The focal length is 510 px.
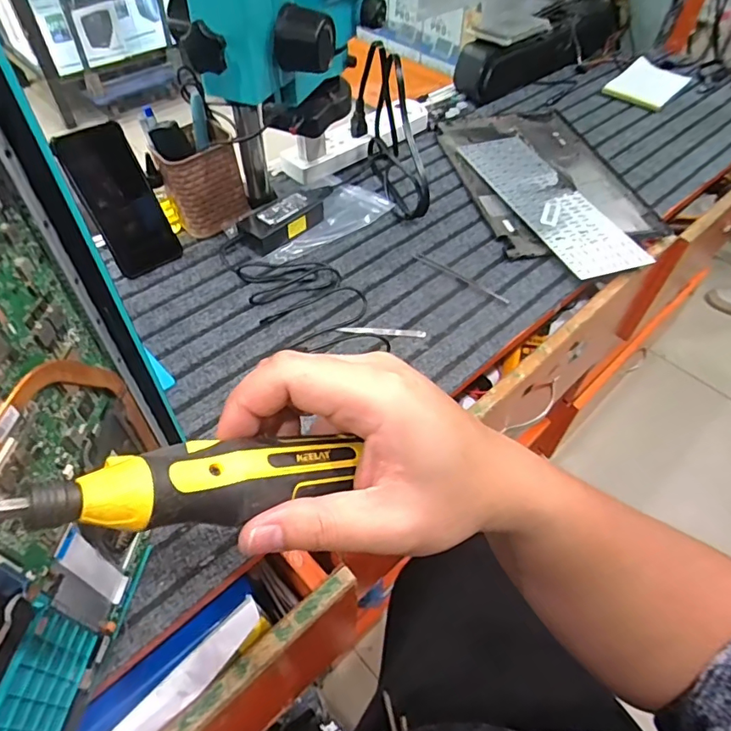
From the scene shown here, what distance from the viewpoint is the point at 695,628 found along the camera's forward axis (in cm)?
29.3

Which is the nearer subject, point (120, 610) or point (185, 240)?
point (120, 610)

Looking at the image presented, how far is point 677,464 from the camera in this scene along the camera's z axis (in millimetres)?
1559

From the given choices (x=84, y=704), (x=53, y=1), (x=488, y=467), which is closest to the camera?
(x=488, y=467)

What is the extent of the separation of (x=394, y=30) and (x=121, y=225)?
7.056ft

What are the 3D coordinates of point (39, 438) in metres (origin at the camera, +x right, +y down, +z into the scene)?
(-0.166, 0.037, 0.261)

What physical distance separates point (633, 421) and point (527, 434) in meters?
0.755

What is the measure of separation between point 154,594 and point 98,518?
0.255 m

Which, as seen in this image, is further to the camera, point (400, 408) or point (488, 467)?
point (488, 467)

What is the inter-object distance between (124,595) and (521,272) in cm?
52.1

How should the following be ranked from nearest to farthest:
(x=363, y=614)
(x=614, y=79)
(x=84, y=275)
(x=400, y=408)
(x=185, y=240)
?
(x=400, y=408) → (x=84, y=275) → (x=185, y=240) → (x=363, y=614) → (x=614, y=79)

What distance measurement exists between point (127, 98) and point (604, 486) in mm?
2599

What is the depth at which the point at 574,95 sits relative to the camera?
0.945m

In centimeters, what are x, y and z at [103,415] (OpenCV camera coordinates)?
(-16.5, 3.2, 32.2)

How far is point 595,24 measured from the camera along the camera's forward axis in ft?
3.503

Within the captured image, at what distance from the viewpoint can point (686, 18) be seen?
3.505 ft

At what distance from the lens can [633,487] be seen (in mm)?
1381

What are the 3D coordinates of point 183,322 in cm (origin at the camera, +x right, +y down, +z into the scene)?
(-20.0, -4.7, 56.1)

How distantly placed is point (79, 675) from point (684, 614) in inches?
14.65

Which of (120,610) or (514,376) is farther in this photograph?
(514,376)

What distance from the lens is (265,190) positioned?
691 millimetres

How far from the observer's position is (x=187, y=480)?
195mm

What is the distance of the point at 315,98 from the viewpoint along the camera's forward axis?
0.588 m
